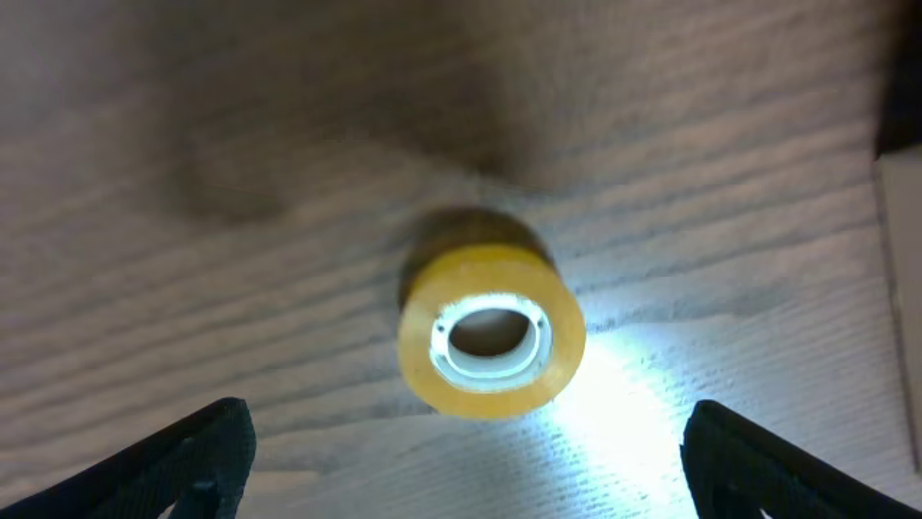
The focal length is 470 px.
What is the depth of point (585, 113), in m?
0.14
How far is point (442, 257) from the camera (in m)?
0.15
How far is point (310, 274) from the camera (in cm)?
15.1
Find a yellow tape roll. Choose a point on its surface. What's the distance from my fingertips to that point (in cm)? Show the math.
Where the fingertips would meet: pixel (460, 426), depth ≈ 9.5 cm
Yellow tape roll: pixel (484, 276), depth ≈ 13.5 cm
Ahead = object depth − fingertip depth = 13.5 − 9.5 = 4.0 cm
Right of the fingertips ≈ 0.7 cm
Down from the fingertips ≈ -2.9 cm
Total distance = √(ahead² + right² + down²) = √(4.0² + 0.7² + (-2.9)²) = 5.0 cm
